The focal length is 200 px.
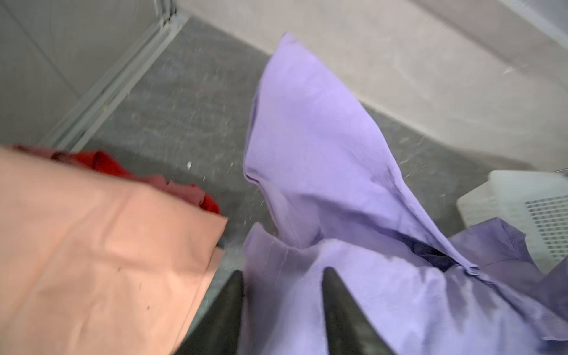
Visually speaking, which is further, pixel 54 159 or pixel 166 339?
pixel 54 159

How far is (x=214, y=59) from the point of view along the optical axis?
1.440 ft

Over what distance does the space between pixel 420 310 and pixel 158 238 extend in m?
0.248

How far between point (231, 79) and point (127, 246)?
13.64 inches

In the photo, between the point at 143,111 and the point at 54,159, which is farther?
the point at 143,111

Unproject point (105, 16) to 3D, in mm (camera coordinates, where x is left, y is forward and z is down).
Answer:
(325, 360, -259)

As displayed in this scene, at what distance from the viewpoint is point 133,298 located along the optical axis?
7.89 inches

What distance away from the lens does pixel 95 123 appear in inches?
12.80

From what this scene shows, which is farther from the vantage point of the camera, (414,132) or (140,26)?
(414,132)

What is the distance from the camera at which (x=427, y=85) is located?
489mm

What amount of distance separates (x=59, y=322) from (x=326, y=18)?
57.0 centimetres

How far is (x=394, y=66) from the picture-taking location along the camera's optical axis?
47.3 cm

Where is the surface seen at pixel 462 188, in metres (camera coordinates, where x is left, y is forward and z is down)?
(-0.487, 0.543, 0.049)

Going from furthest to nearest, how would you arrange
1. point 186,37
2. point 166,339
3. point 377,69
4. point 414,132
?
1. point 414,132
2. point 377,69
3. point 186,37
4. point 166,339

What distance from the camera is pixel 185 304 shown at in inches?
8.75

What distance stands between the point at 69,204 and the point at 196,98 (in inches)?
10.13

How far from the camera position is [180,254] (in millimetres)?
228

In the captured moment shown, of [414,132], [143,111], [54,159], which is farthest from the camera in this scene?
[414,132]

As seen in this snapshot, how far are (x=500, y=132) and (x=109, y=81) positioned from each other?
95.7 centimetres

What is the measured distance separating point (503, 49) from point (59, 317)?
0.748 m

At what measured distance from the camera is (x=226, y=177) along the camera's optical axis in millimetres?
355

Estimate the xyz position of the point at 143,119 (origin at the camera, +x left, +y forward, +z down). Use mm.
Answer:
(246, 347, -80)

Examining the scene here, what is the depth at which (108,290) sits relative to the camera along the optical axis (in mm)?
191
